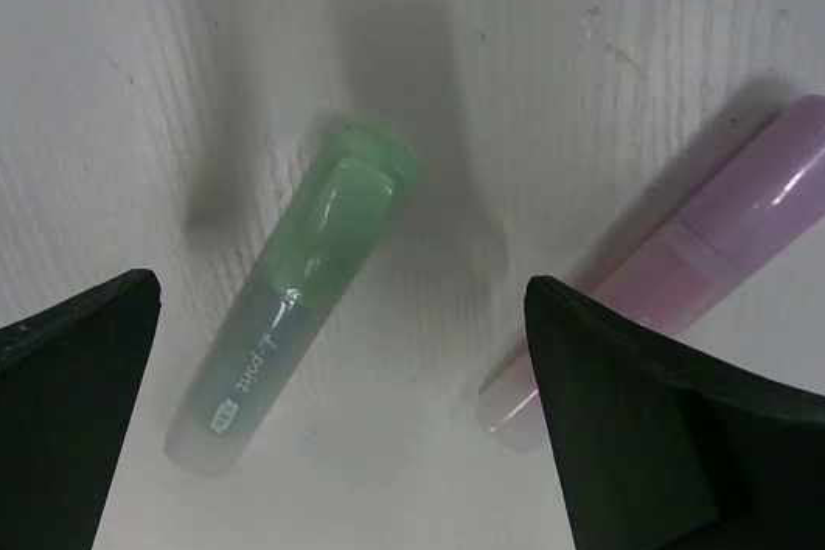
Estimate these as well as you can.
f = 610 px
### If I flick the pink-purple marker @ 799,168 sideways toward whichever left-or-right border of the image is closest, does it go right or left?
Right.

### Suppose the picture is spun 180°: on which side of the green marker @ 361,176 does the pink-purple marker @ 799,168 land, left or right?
Left.

